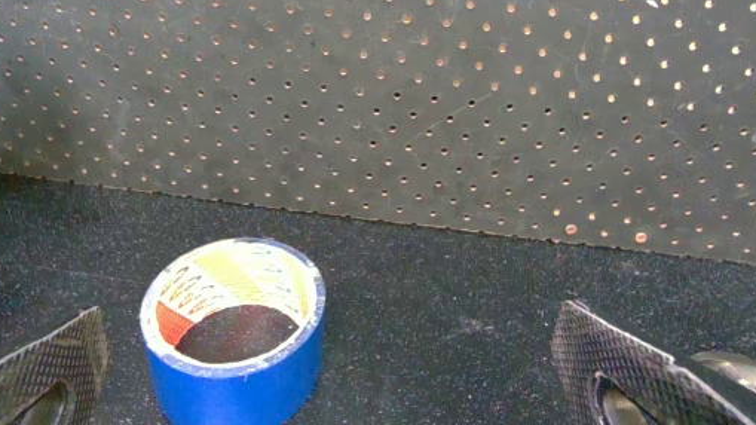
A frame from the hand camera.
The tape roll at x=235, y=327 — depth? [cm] 28.8 centimeters.
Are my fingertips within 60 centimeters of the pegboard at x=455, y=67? Yes.
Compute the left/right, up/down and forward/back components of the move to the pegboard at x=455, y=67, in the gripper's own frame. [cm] Right 7.7 centimeters, down 2.4 centimeters, forward 24.2 centimeters.
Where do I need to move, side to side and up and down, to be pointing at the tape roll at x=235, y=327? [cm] Left 6.0 centimeters, down 14.9 centimeters.
